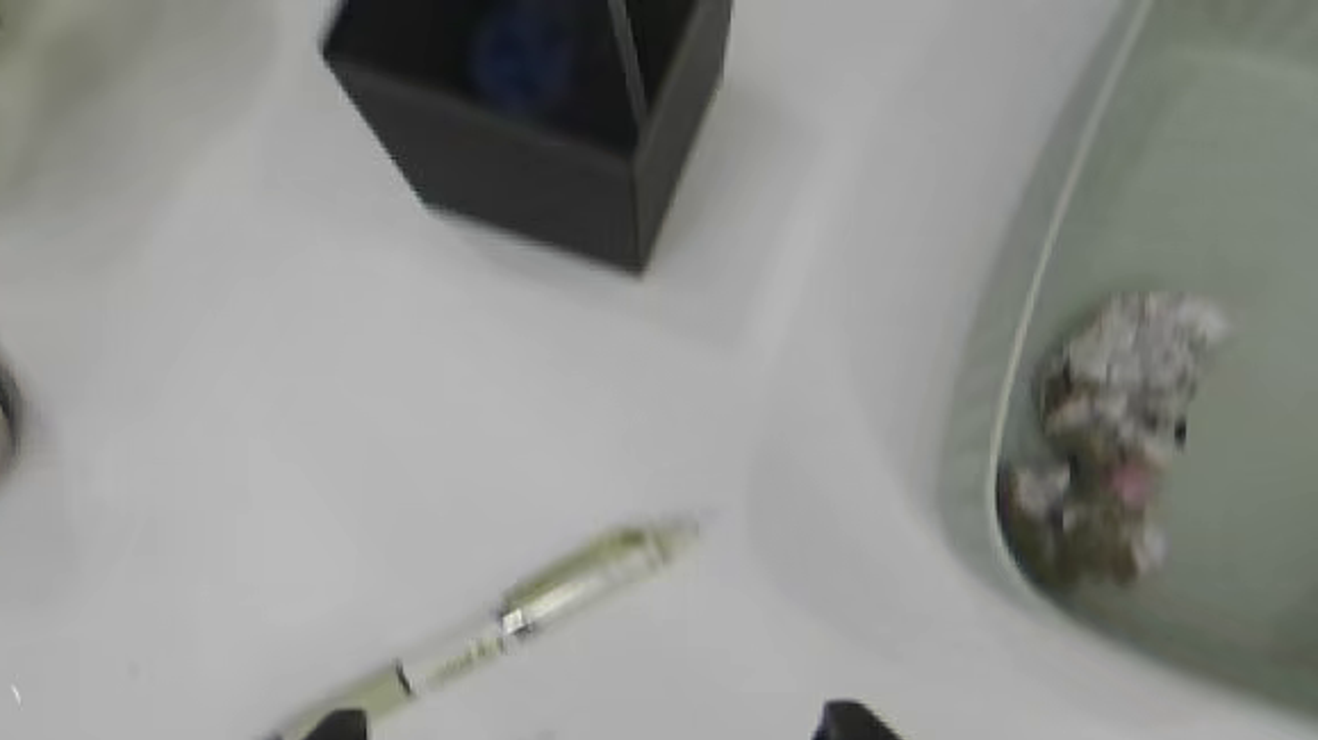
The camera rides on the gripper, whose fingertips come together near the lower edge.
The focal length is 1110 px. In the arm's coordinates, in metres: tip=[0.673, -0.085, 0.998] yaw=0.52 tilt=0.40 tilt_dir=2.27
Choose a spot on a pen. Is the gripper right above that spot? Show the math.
Pen: at (622, 556)
Going straight down, the gripper lands at: (622, 565)
Offset right in the picture ≈ 0.000 m
Offset up in the picture ≈ 0.002 m
Picture right, in the arm's axes = (cos(yaw), sin(yaw)) = (cos(0.52), sin(0.52)) = (0.868, 0.497)
Picture up, in the arm's axes = (-sin(yaw), cos(yaw)) = (-0.497, 0.868)
Move = offset right × picture right + offset up × picture up = 0.000 × (0.868, 0.497) + 0.002 × (-0.497, 0.868) = (-0.001, 0.002) m
New position = tip + move = (0.673, -0.085) + (-0.001, 0.002) = (0.672, -0.083) m
Distance to move = √((-0.001)² + 0.002²) = 0.002 m
Lined up (within 0.02 m)? 0.002 < 0.02, so yes
